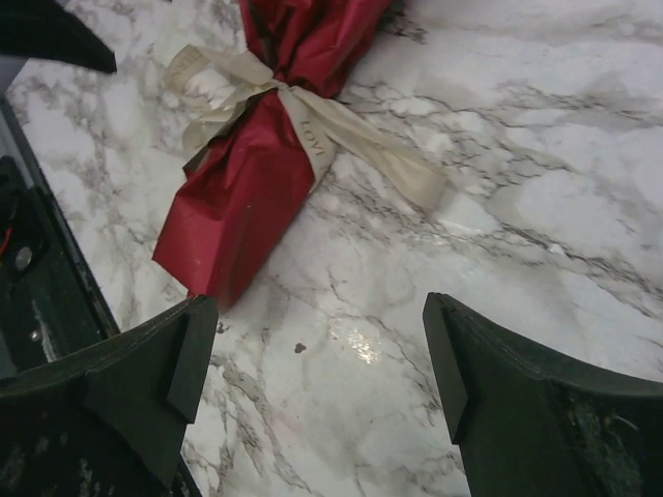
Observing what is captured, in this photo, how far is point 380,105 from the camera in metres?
0.324

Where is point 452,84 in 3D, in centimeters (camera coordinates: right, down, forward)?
(8.7, -12.4, 30.1)

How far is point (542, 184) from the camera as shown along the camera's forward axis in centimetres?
25.8

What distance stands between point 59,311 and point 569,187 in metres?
0.502

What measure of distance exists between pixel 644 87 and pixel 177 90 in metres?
0.416

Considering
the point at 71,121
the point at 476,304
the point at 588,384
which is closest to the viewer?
the point at 588,384

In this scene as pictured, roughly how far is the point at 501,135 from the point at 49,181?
53.6cm

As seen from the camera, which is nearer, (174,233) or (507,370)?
(507,370)

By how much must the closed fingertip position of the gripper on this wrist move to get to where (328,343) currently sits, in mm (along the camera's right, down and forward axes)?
(1, 48, 148)

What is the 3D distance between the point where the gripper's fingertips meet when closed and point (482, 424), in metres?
0.072

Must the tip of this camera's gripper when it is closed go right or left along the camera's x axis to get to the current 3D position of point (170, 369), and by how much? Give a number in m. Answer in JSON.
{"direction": "left", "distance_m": 0.038}

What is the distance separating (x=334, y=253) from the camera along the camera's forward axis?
0.312 metres

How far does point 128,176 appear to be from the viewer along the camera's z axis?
0.444 metres

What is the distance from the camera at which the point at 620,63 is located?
25.4 centimetres

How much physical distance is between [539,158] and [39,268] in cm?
53.5

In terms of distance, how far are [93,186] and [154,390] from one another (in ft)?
1.484

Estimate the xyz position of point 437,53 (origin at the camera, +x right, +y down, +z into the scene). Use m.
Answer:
(0.079, -0.153, 0.312)

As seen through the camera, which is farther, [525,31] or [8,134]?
[8,134]

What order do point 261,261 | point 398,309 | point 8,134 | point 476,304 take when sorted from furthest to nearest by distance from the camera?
point 8,134
point 261,261
point 398,309
point 476,304

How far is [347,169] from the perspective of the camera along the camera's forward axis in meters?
0.324

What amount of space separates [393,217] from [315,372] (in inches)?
4.98

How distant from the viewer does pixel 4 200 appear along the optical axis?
0.497 meters

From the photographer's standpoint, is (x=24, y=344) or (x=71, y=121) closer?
(x=24, y=344)

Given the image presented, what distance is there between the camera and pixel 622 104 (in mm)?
249

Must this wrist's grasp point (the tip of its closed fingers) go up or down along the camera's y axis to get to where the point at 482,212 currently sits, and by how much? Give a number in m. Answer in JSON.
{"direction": "up", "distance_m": 0.045}

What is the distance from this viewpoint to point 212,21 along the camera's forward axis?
440 mm

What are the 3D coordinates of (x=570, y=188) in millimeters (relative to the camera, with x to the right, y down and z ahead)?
(147, -39, 251)
